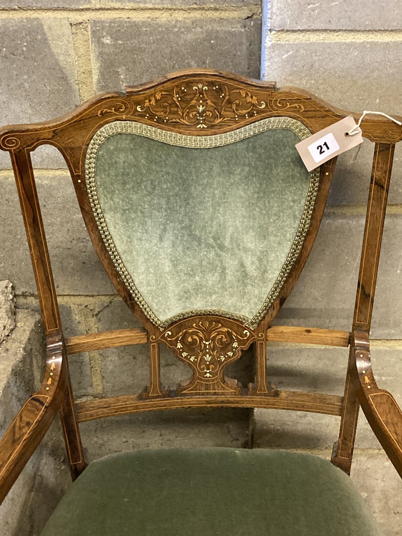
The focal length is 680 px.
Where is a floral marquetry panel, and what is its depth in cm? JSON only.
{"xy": [202, 105], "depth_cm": 94.8}
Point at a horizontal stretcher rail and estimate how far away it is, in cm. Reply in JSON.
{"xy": [142, 339], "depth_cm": 106.5}
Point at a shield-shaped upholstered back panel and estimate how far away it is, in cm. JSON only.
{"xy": [201, 215], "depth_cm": 99.9}
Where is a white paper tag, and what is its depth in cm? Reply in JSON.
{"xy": [328, 143], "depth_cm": 95.4}
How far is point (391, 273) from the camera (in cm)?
118.5
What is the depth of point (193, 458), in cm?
106.2
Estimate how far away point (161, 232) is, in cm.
100.5
